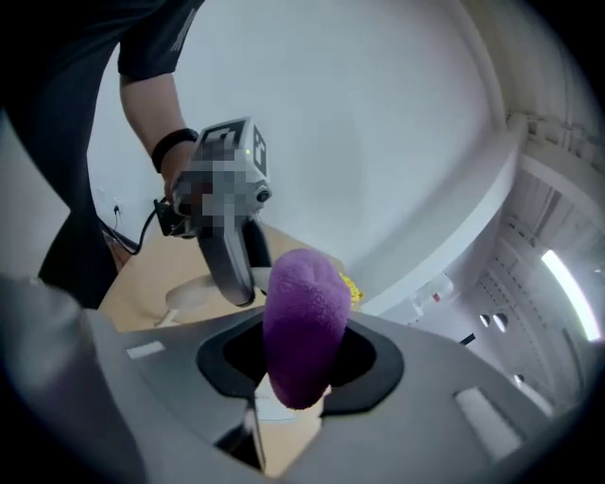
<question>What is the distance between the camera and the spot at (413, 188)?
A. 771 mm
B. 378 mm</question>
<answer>A</answer>
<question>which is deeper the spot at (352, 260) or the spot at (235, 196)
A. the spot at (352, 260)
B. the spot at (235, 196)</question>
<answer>A</answer>
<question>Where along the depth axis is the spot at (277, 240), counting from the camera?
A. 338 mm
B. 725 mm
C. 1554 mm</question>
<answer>B</answer>
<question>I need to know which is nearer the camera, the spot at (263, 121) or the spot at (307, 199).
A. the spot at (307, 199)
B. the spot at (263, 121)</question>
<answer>B</answer>
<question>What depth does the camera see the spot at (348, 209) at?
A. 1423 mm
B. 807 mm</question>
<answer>B</answer>
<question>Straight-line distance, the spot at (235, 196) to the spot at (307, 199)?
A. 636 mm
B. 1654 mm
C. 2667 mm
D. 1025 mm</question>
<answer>A</answer>
